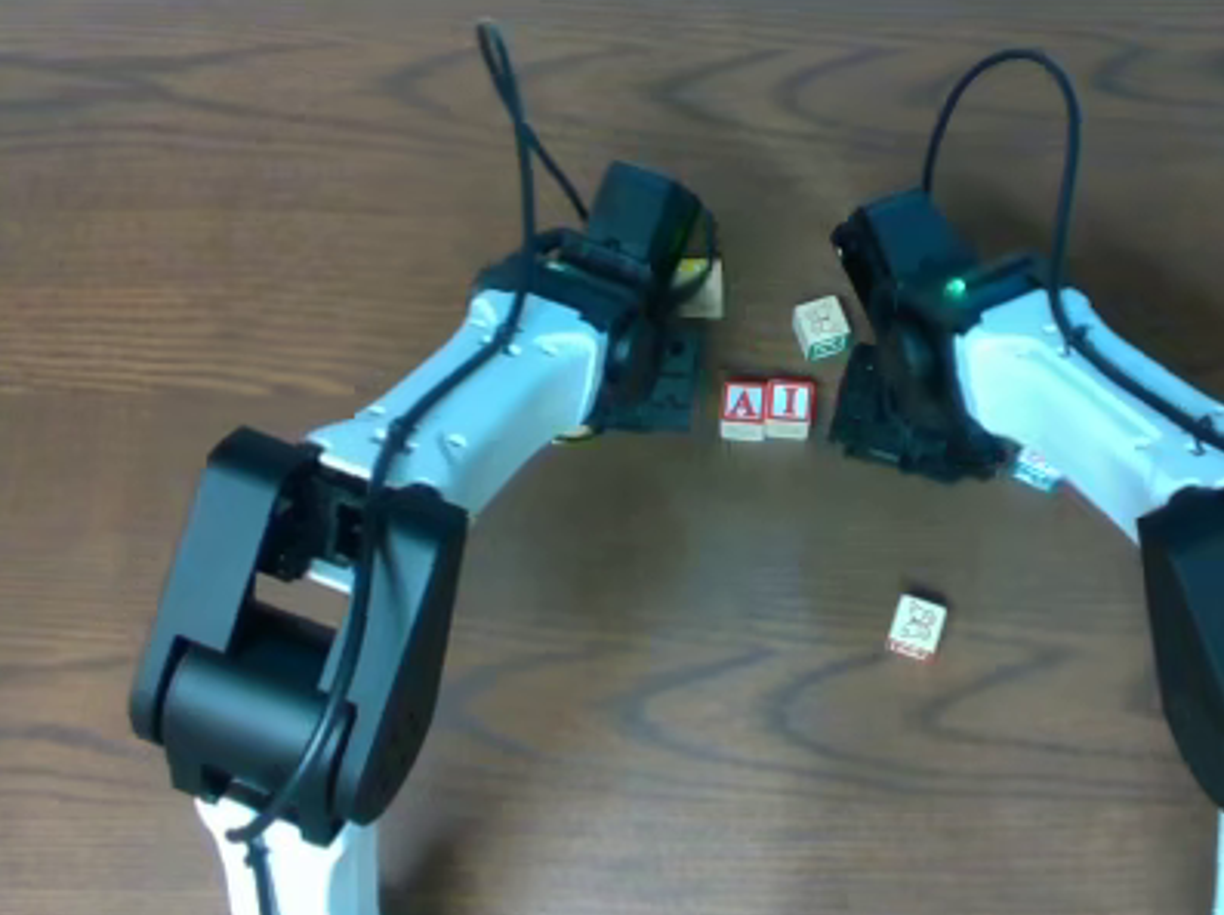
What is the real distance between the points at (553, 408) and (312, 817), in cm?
20.9
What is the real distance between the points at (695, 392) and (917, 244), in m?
0.180
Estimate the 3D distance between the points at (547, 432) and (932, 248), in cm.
23.8
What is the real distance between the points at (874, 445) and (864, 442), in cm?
0.6
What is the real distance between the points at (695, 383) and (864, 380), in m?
0.103
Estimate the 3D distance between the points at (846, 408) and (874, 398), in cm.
1.8
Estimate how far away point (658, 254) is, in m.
0.759
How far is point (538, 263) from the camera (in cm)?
69.4
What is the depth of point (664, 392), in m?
0.857
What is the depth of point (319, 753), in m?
0.496
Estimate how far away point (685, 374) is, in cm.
85.7
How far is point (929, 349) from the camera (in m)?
0.682
